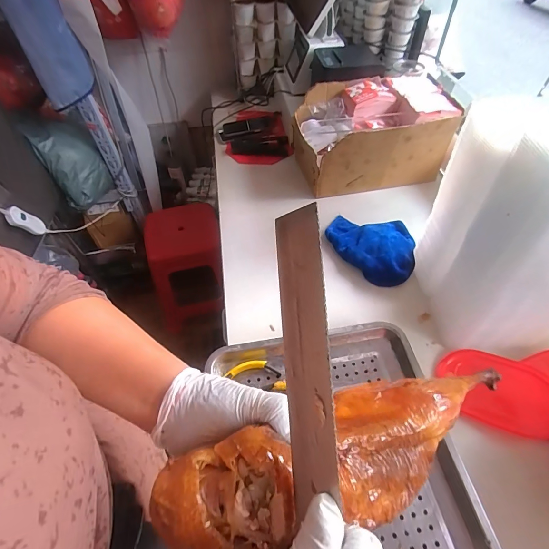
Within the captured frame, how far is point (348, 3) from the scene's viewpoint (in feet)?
2.923

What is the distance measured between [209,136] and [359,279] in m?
0.995

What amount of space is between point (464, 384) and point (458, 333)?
30.7cm

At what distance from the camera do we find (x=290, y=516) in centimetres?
18.9

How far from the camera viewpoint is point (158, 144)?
1.475 metres

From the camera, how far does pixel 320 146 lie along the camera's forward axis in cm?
80.8

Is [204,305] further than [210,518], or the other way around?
[204,305]

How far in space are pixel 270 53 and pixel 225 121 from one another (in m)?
0.262

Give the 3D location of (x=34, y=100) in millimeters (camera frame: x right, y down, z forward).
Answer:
(-772, -558, 1051)

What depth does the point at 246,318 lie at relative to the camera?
2.221 feet

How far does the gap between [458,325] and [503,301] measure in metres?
0.112

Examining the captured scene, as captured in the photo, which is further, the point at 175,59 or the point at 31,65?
the point at 175,59

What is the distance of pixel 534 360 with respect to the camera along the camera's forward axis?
1.791 ft

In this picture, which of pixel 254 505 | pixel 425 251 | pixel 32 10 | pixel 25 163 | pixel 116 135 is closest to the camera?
pixel 254 505

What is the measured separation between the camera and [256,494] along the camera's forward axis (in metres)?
0.197

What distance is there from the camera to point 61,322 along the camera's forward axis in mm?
293

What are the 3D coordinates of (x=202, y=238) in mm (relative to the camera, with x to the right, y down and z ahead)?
(-269, -137, 1229)

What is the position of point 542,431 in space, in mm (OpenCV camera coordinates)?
(394, 231, 481)

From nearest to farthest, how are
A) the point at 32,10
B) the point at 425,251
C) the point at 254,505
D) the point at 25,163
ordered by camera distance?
1. the point at 254,505
2. the point at 425,251
3. the point at 32,10
4. the point at 25,163

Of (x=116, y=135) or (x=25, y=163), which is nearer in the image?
(x=25, y=163)

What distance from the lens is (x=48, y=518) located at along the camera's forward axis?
175mm

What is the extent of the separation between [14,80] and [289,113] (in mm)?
849

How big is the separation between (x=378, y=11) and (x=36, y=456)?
1.064 metres
